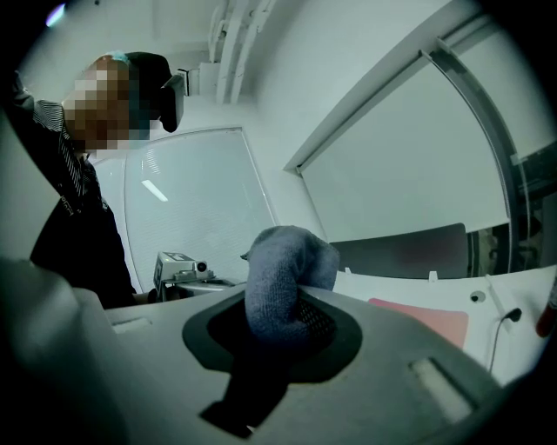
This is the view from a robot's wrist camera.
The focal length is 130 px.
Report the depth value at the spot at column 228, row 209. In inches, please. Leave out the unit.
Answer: 39.0
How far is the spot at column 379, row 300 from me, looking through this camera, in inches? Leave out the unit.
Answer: 17.9
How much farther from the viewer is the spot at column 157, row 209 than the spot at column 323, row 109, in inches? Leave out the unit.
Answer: 4.9
